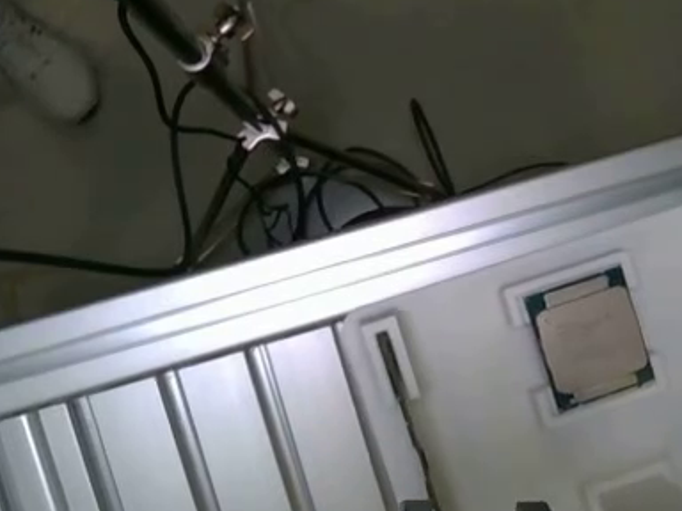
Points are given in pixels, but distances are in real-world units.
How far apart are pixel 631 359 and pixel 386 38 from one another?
3.155ft

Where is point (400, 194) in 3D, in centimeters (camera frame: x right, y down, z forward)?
(9.8, -9.9, 113.1)

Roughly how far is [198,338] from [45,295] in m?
0.95

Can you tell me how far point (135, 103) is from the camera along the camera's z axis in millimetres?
1175

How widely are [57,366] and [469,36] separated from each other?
3.246ft

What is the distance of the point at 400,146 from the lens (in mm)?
1148

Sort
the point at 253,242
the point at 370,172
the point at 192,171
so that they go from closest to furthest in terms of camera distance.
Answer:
the point at 370,172 < the point at 253,242 < the point at 192,171

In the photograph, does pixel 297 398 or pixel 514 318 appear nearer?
pixel 514 318

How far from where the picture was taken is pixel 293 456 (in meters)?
0.31

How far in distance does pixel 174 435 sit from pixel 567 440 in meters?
0.17

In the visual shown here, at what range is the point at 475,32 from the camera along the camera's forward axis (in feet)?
3.77

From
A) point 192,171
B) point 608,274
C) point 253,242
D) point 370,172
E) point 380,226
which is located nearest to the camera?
point 608,274

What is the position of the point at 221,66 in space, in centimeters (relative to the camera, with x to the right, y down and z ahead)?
(-8.5, -13.7, 51.9)

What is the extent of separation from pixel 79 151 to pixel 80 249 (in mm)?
157

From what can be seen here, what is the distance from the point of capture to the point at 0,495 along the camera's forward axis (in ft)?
1.04

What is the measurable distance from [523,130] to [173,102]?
573mm

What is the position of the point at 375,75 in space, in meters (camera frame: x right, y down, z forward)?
(0.059, -0.297, 1.155)

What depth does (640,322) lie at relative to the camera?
296 mm

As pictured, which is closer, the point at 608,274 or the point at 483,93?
the point at 608,274

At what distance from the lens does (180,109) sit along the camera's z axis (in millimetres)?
1166

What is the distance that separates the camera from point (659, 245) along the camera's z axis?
0.30m

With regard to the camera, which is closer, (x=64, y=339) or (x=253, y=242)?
(x=64, y=339)

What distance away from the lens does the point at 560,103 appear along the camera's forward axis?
113.9 centimetres
